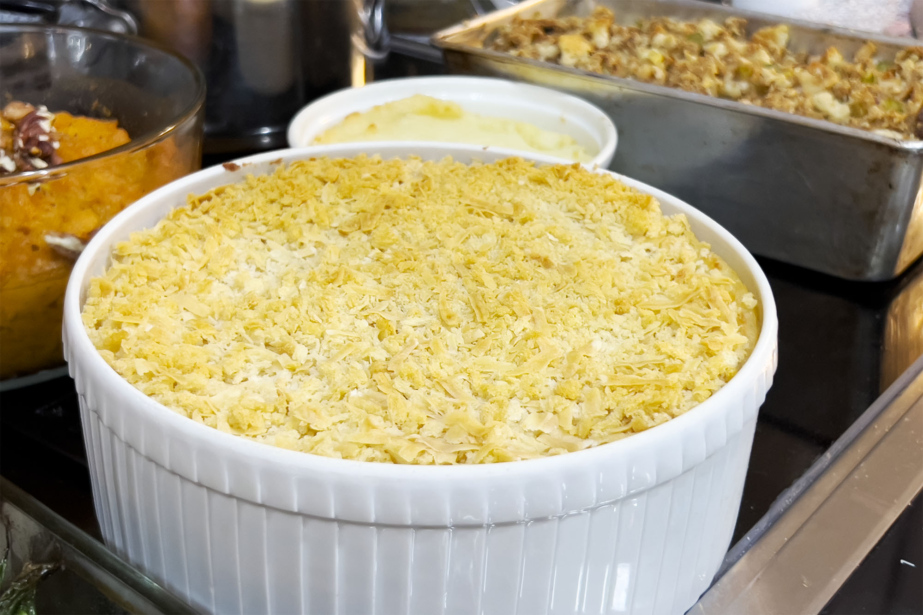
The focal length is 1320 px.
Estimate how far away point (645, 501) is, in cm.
38.7
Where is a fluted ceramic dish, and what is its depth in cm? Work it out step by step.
Location: (397, 509)
Endpoints: (92, 464), (734, 509)
Apparent size = sqrt((734 - 92)**2 + (509 - 464)**2) = 644 px
Real size ~ 18.7 cm
Distance = focal length * real size / apparent size = 1320 * 18.7 / 644 = 38.3 cm
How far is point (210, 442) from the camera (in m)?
0.372
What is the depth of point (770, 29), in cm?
75.9
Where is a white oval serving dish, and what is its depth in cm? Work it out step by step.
Location: (473, 102)
Endpoints: (304, 107), (614, 127)
Apparent size = sqrt((614 - 304)**2 + (127 - 107)**2) = 311 px
Real size ~ 16.3 cm
Distance = focal length * real size / apparent size = 1320 * 16.3 / 311 = 69.2 cm
